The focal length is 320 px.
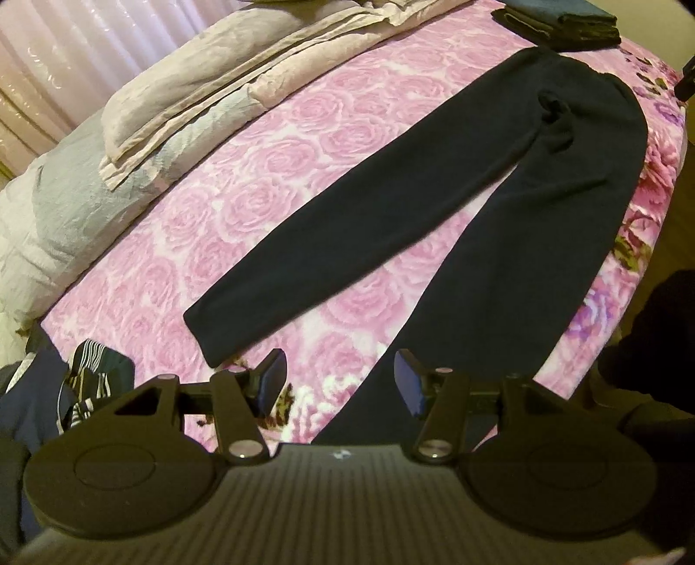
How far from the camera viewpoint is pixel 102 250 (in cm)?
56.9

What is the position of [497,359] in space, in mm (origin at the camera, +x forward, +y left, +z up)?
(307, -160, -80)

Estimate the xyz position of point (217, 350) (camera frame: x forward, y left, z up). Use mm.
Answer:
(391, 166, -87)

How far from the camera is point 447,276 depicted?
14.08 inches

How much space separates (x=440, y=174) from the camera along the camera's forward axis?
42.8 centimetres

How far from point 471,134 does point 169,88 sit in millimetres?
590

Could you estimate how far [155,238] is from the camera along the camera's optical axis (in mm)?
550

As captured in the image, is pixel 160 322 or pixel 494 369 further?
pixel 160 322

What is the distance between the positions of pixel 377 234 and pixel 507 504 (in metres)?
0.39

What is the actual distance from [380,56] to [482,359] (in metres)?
0.70

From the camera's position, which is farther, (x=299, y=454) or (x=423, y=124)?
(x=423, y=124)

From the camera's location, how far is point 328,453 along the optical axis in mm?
63

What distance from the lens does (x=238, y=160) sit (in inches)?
22.72

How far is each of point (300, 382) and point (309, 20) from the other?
2.492 ft

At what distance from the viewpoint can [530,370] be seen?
29.4 centimetres

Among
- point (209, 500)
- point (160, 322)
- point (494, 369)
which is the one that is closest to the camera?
point (209, 500)

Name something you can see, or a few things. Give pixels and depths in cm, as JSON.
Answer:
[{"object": "striped garment", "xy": [87, 374], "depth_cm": 39.6}, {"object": "flowered bedspread", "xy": [269, 174], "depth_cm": 53.3}, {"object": "black trousers", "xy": [435, 209], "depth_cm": 40.8}]

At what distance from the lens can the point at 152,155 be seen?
54.3 cm
